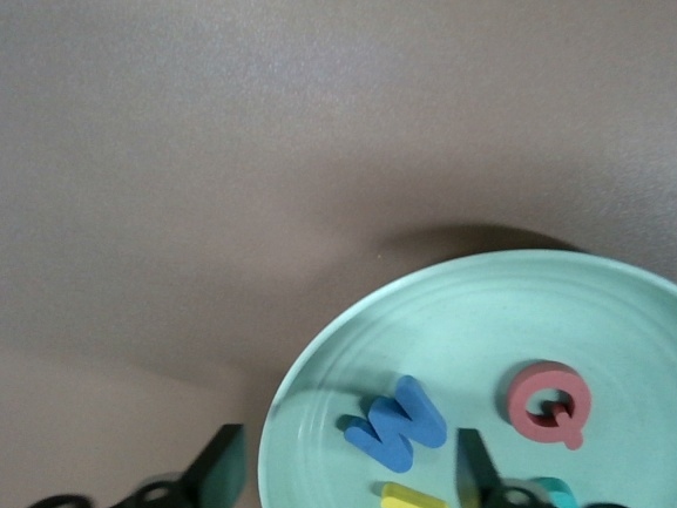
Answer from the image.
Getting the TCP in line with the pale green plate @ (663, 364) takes 12.1 centimeters to the right and 3.1 centimeters up.
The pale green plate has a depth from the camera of 17.5 centimeters.
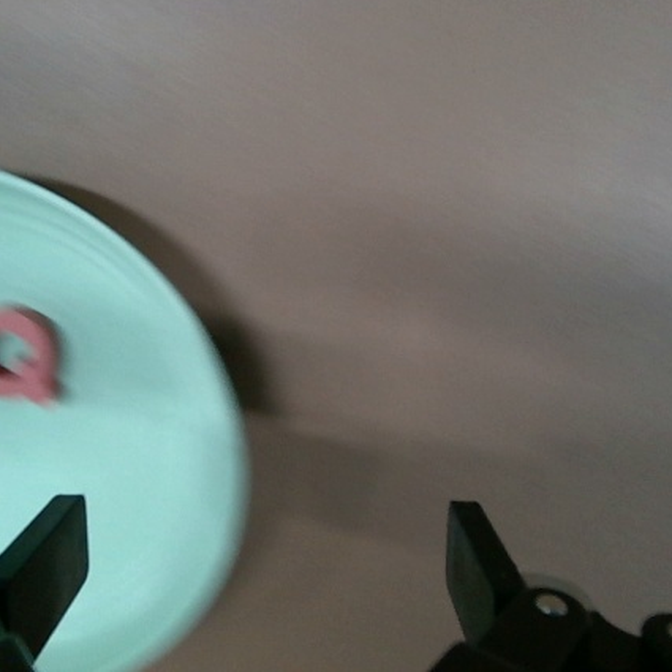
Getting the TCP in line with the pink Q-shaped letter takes 8.7 centimeters to the left and 2.9 centimeters up.
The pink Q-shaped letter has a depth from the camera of 21.4 centimeters.
